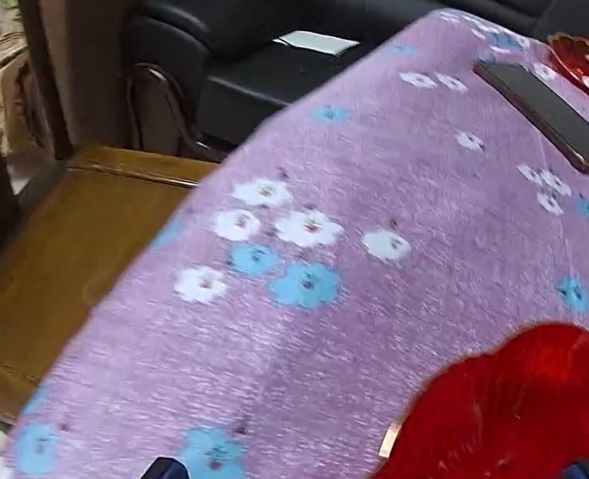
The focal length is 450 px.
Q: The point at (468, 385) or the point at (509, 13): which one is farther away from the camera?
A: The point at (509, 13).
Q: Any idea how far the point at (84, 295) is from the point at (509, 13) (centimetres)?
A: roughly 128.6 centimeters
Q: Please report the distance between the lens and the point at (84, 295). (in centimetres)
A: Approximately 49.8 centimeters.
Q: Measure the straight-line distance from the point at (468, 385) to the point at (63, 264). (in centimetres)
A: Approximately 53.9 centimeters.
Q: From where the camera is, is the point at (63, 264) the more distant one compared to the point at (244, 454)? (Y/N)
A: Y
Q: The point at (587, 65) or the point at (456, 283): which one is farther away from the camera?
A: The point at (587, 65) sits farther back.
Q: what is distance between the point at (587, 65) and the point at (456, 283)
(in centimetres)
A: roughly 48.3 centimeters
